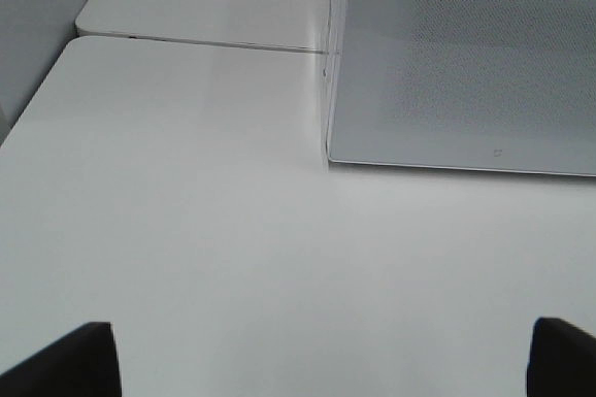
How far is the microwave near x=494, y=88 in front of your fingers, counting only the direction they point? Measure in inches. Leave out the unit.
14.3
how much to nudge the hand left or right for the microwave near x=494, y=88
Measure in inches.
6.1 to the right
